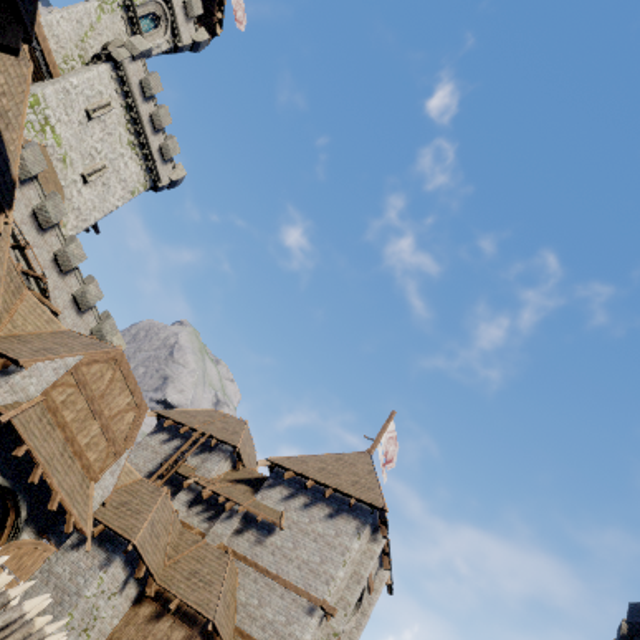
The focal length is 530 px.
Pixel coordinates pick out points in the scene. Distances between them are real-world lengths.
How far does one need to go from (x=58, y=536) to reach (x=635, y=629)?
96.0 ft

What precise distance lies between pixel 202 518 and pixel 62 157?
25986mm

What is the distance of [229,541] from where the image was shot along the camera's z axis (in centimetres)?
2614

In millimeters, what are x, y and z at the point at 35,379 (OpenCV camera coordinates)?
(-8453, 1763, 14565)

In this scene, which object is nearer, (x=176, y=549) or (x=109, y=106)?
(x=176, y=549)

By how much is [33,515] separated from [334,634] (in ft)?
47.5

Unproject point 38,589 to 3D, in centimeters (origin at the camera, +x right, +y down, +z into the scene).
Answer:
(-1060, 1014, 1852)

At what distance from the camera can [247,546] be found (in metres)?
25.9

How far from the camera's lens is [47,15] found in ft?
113

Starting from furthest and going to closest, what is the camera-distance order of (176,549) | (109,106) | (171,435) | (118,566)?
(109,106) → (171,435) → (176,549) → (118,566)

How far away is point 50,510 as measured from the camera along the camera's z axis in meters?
14.9

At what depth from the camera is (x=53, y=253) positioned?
97.5ft

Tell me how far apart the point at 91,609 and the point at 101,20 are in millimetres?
39789

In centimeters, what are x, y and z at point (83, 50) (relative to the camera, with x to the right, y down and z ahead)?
(-1783, -2026, 3731)

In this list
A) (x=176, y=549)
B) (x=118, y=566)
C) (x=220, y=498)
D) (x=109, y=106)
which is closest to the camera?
(x=118, y=566)

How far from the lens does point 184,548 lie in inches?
933

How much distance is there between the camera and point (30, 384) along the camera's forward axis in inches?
569

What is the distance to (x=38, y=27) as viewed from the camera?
3359cm

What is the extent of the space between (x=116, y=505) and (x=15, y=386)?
9516mm

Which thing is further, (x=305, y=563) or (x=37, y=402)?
(x=305, y=563)

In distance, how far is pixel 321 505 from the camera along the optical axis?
27416mm

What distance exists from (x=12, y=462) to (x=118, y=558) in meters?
6.98

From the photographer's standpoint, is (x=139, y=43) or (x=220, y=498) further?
(x=139, y=43)
